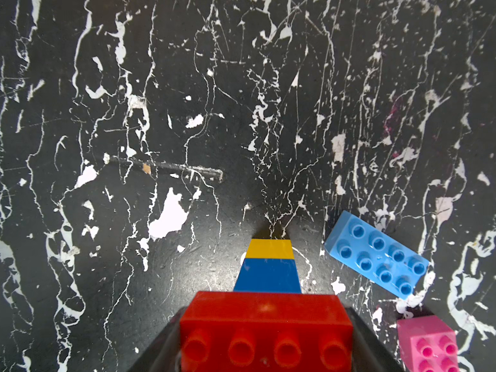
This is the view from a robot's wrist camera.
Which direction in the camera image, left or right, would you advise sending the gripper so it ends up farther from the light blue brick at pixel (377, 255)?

Left

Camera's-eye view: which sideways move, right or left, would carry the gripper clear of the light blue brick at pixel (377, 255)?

Left

